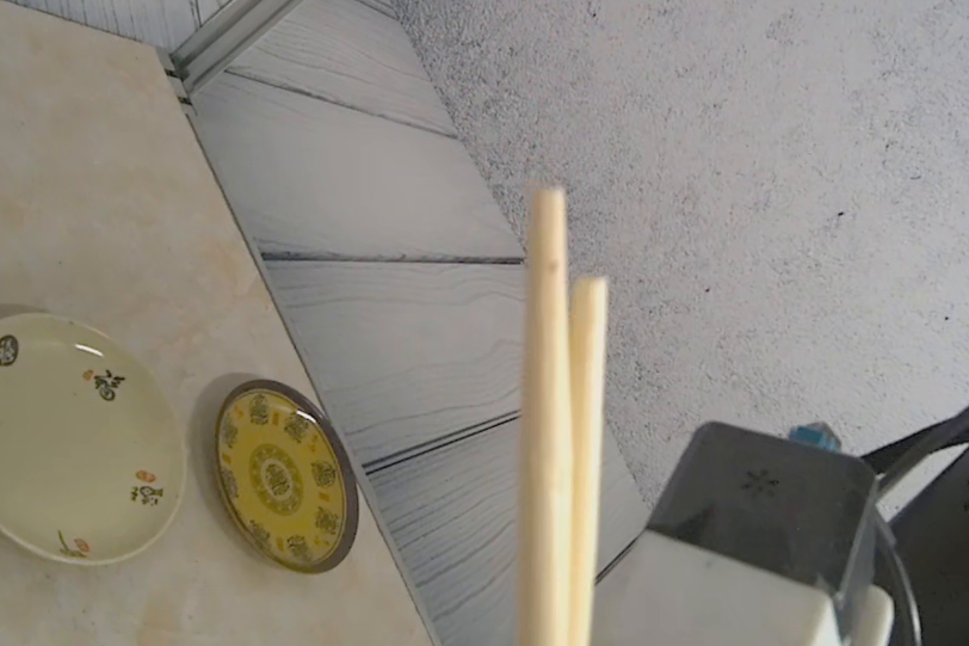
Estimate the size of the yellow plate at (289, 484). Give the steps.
Real size ~ 14.9 cm
Edge pixels: (232, 393), (336, 564)
Size in pixels = sqrt((336 - 232)**2 + (564 - 393)**2) = 200 px
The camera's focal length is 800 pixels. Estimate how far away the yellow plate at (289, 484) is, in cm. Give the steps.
Depth = focal length * real size / size in pixels = 800 * 14.9 / 200 = 59.6 cm
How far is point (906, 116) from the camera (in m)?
0.63
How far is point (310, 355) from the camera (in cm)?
79.9
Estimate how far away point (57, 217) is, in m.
0.56
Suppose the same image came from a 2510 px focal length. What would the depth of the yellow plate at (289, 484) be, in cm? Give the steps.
Depth = focal length * real size / size in pixels = 2510 * 14.9 / 200 = 187.0 cm
